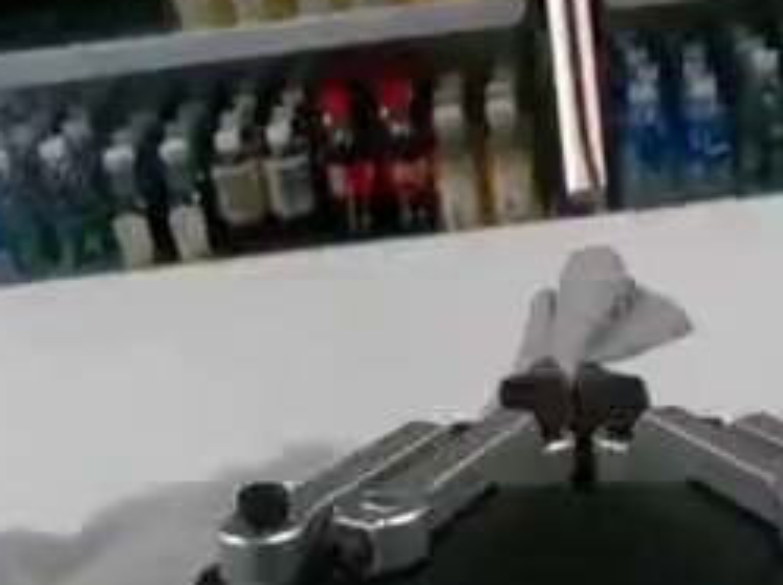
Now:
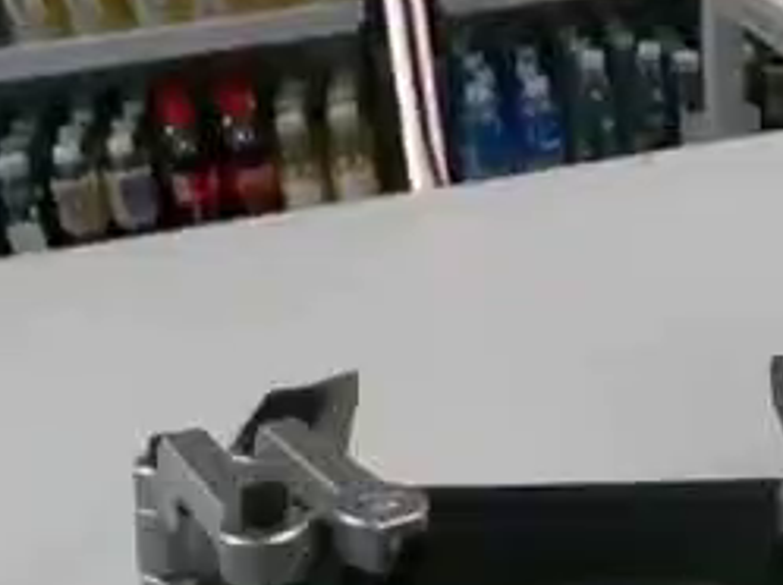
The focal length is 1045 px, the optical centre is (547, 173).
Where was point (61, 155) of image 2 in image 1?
[222, 141]
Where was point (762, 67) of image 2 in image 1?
out of view
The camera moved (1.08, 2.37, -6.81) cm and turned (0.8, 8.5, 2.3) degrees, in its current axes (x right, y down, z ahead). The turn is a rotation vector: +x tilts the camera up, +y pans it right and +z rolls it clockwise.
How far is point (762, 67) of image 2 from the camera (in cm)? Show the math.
Same point in image 1: out of view, so can't triangulate
Depth ≈ 148.9 cm
